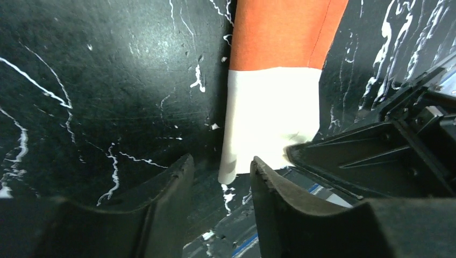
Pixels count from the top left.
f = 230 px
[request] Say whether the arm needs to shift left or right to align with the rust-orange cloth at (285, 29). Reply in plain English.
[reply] Relative to the gripper, the rust-orange cloth at (285, 29) is on the right.
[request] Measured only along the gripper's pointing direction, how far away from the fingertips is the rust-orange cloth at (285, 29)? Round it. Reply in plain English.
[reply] The forward offset of the rust-orange cloth at (285, 29) from the gripper's fingertips along the gripper's pointing direction is 5 cm.
